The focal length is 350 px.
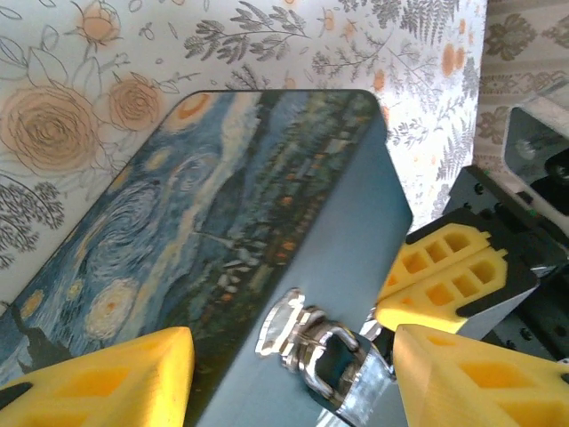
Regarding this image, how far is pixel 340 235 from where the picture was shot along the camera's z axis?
0.12 metres

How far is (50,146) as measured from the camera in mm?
161

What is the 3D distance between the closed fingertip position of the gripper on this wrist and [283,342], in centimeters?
1.6

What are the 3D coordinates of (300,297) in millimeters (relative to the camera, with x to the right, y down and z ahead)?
(4, 26, 110)

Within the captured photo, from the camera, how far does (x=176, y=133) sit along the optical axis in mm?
178

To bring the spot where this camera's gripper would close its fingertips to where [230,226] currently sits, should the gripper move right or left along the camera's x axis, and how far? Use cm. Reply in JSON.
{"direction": "left", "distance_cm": 2.2}

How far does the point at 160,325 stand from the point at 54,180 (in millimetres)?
103

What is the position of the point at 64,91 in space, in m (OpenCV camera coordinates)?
(-0.104, -0.057, 0.160)

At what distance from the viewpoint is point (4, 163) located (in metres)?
0.15

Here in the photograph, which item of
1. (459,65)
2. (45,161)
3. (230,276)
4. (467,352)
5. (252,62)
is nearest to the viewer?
(467,352)

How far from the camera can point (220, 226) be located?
0.406 ft

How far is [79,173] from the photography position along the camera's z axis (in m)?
0.17

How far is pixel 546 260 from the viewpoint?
0.15 metres

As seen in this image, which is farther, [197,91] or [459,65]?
[459,65]

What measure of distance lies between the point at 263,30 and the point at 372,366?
0.707 feet

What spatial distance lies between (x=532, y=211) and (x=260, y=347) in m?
0.16

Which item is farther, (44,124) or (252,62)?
(252,62)

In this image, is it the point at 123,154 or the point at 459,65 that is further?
the point at 459,65

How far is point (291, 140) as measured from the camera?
0.431ft

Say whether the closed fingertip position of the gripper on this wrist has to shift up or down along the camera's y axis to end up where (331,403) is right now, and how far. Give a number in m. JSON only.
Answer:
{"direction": "down", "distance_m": 0.034}

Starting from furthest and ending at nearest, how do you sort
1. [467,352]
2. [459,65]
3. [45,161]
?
[459,65]
[45,161]
[467,352]

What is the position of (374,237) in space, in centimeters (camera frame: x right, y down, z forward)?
(3.6, 1.0, 14.2)

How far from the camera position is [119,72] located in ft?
0.58

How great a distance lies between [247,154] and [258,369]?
0.261ft

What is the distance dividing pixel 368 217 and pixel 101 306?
0.352 ft

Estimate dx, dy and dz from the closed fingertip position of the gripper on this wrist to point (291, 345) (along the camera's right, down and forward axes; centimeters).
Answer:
(-0.1, 0.8, 1.8)
